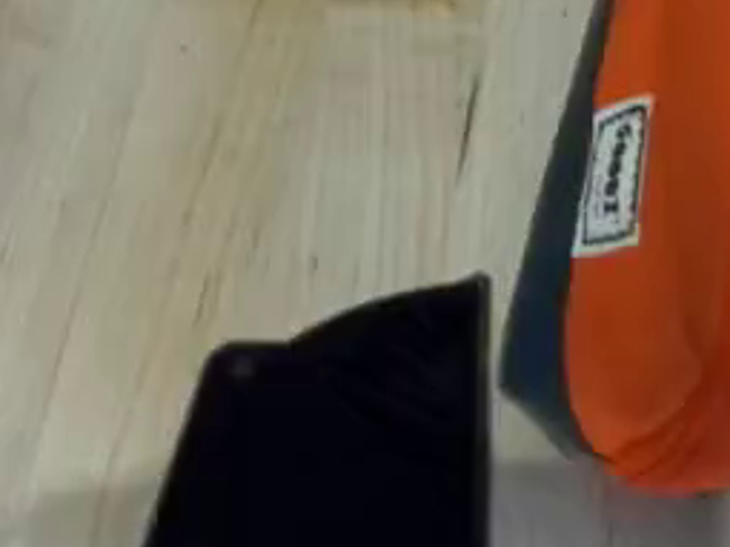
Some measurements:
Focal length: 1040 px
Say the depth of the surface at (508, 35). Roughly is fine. About 12 inches
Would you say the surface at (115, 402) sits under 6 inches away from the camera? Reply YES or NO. NO
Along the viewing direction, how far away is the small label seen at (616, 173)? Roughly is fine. About 9 inches
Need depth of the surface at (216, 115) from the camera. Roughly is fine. About 12 inches
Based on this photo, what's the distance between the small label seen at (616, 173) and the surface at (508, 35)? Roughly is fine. About 3 inches
